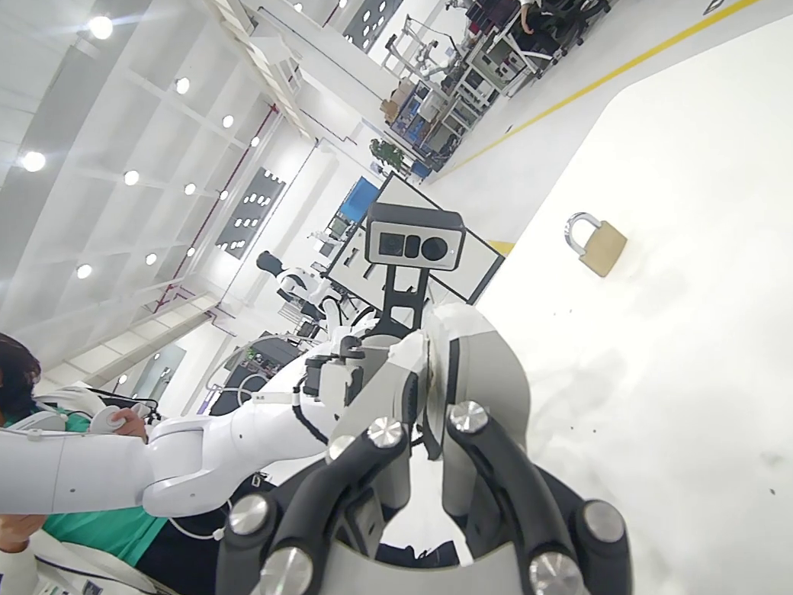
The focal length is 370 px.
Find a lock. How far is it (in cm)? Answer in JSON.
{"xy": [601, 251], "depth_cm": 36.1}
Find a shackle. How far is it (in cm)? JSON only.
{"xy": [573, 219], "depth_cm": 35.9}
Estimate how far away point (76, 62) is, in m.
2.807
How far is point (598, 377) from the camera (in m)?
0.302
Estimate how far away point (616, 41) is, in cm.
288.3
